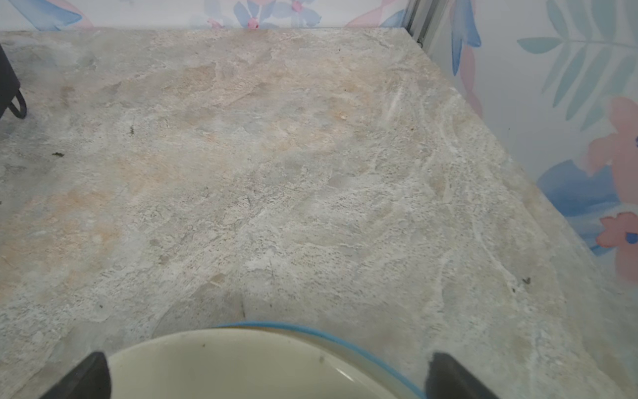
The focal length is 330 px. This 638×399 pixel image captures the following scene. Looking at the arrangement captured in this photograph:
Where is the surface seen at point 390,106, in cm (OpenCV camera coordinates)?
(6.3, -8.1, 31.9)

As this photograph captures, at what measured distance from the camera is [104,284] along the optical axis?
0.171 metres

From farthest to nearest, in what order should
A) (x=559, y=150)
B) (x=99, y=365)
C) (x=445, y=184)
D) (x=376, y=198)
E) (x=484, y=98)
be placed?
(x=484, y=98)
(x=559, y=150)
(x=445, y=184)
(x=376, y=198)
(x=99, y=365)

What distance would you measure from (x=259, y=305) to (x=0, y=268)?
14.5 cm

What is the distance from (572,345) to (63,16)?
51.5 cm

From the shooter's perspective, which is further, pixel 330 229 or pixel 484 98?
pixel 484 98

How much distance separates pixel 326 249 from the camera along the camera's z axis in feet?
0.700

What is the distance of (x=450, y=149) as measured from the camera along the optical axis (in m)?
0.296

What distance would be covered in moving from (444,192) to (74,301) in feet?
0.816

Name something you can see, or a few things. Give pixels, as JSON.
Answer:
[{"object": "cream plate", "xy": [231, 398]}]

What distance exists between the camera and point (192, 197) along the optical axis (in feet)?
0.711

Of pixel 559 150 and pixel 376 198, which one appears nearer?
pixel 376 198

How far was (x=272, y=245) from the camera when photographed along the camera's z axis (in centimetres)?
20.8

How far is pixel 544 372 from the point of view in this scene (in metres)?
0.197

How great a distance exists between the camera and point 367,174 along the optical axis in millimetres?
260

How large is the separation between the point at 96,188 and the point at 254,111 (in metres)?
0.136

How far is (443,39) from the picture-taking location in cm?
44.3

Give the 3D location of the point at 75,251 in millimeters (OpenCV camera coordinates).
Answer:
(-143, 29, 177)
